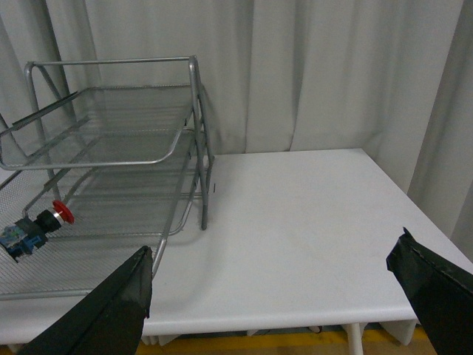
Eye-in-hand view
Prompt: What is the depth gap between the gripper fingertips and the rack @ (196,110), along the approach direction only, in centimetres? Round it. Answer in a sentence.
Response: The forward offset of the rack @ (196,110) from the gripper's fingertips along the approach axis is 39 centimetres.

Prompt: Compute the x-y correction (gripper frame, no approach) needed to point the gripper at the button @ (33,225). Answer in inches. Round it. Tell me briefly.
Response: You'd move 10 inches to the left and 6 inches down.

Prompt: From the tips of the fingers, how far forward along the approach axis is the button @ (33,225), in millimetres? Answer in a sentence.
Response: The forward offset of the button @ (33,225) from the gripper's fingertips along the approach axis is 204 millimetres.

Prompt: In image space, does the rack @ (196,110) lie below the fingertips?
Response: No.

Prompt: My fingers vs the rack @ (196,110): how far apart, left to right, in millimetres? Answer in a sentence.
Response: I need to move sideways to line up with the rack @ (196,110), and the move is 74 millimetres to the left.

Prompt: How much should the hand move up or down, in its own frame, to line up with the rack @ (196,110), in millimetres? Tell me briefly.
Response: Move the gripper 68 millimetres down.

